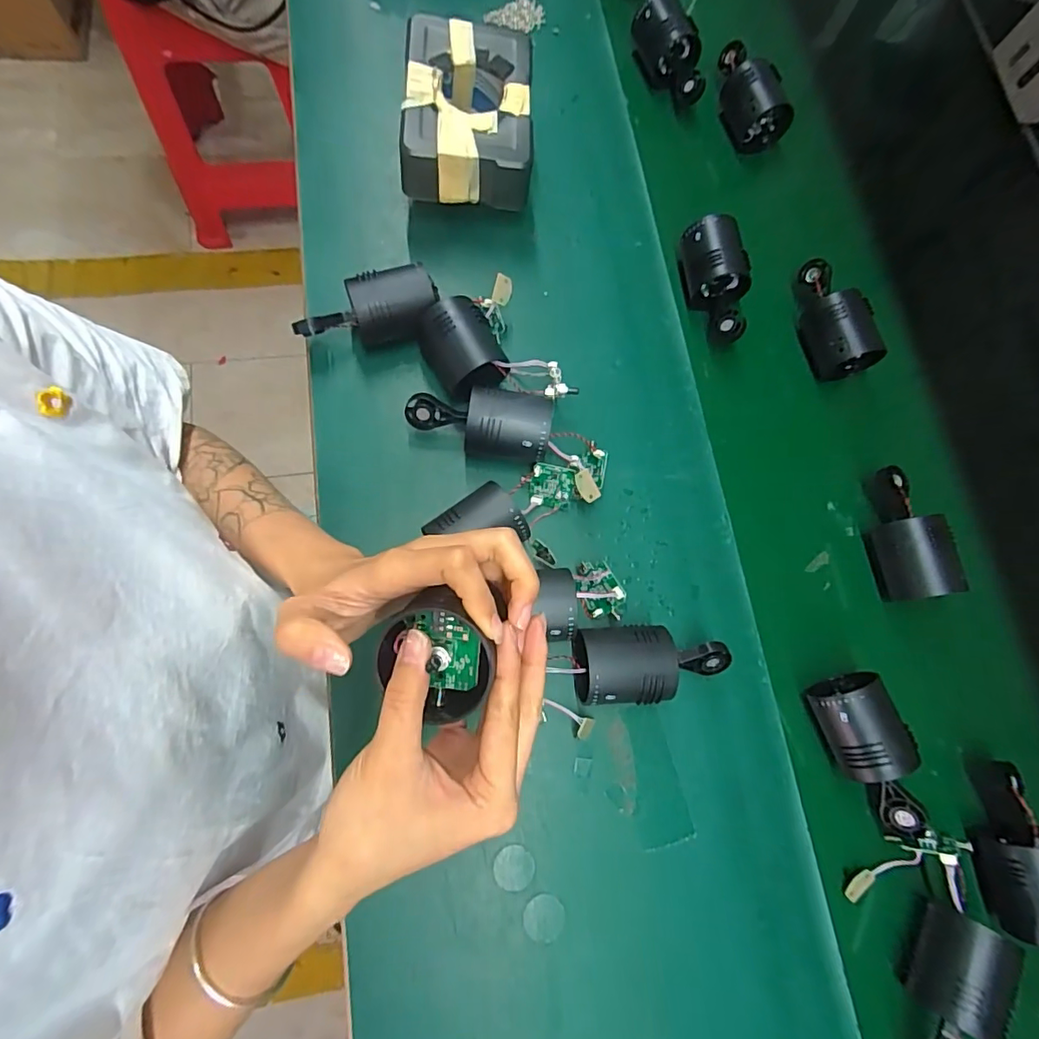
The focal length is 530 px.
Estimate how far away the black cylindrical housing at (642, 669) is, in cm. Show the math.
Opposite edges: (574, 665), (731, 662)
Actual size ≈ 11.9 cm
Size in pixels = sqrt((731 - 574)^2 + (665 - 662)^2) = 157 px
Depth = focal length * actual size / size in pixels = 530 * 11.9 / 157 = 40.2 cm
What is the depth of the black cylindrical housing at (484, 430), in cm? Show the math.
Opposite edges: (404, 413), (551, 431)
Actual size ≈ 12.0 cm
Size in pixels = sqrt((551 - 404)^2 + (431 - 413)^2) = 148 px
Depth = focal length * actual size / size in pixels = 530 * 12.0 / 148 = 43.0 cm
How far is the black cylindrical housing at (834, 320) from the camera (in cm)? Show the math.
Opposite edges: (810, 259), (853, 375)
Actual size ≈ 12.0 cm
Size in pixels = sqrt((853 - 810)^2 + (375 - 259)^2) = 124 px
Depth = focal length * actual size / size in pixels = 530 * 12.0 / 124 = 51.3 cm
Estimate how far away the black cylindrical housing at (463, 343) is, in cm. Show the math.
Opposite edges: (439, 299), (485, 387)
Actual size ≈ 8.3 cm
Size in pixels = sqrt((485 - 439)^2 + (387 - 299)^2) = 99 px
Depth = focal length * actual size / size in pixels = 530 * 8.3 / 99 = 44.4 cm
